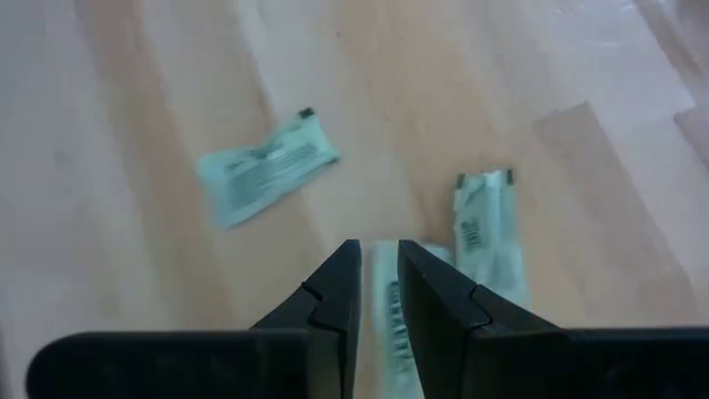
Give me the depth of the point at x=559, y=135. -> approx. 15.8 cm
Guess how far the pale green-and-white crumpled wrapper at pixel x=390, y=316 is from the lens. -> approx. 14.4 cm
What distance separates the point at x=588, y=70 from the camera? -> approx. 16.3 cm
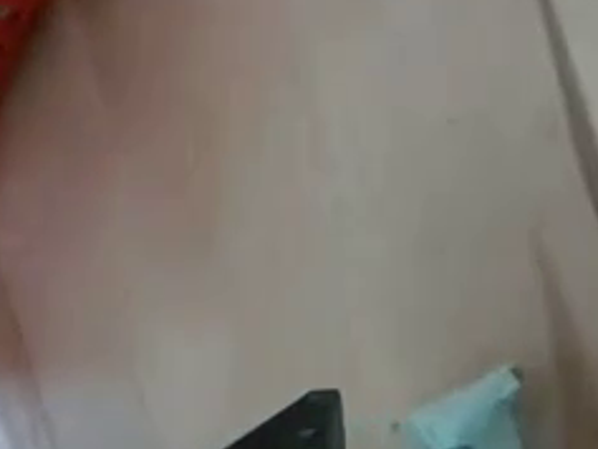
Give me the depth of the point at x=455, y=104. -> approx. 14.0 cm
Guess how far the point at x=531, y=387 is from the lens. -> approx. 13.3 cm
What distance separates the point at x=165, y=187 from the camera? -> approx. 16.5 cm
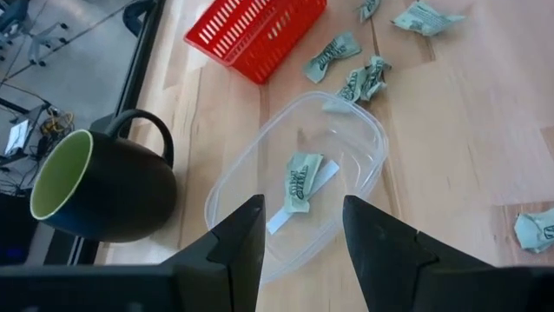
Give me the depth of the dark green mug at pixel x=95, y=187. -> approx. 23.1 cm
Guess how far the point at x=163, y=57 is from the lens. -> approx. 45.9 cm
What distance separates the point at x=153, y=54 from the camera? -> approx. 47.9 cm
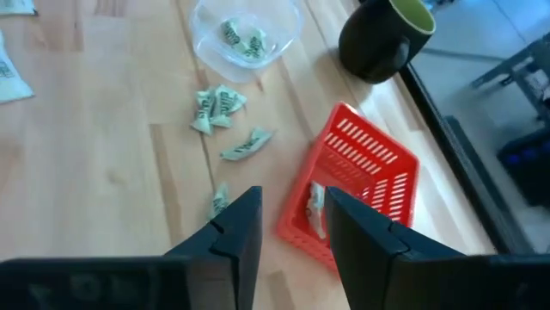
Give me the depth of the bin at pixel x=361, y=186. -> approx. 32.6 cm
Guess how far the point at x=419, y=142 is from the lens. -> approx. 41.4 cm
What distance separates the point at x=461, y=95 from the camera? -> approx. 240.2 cm
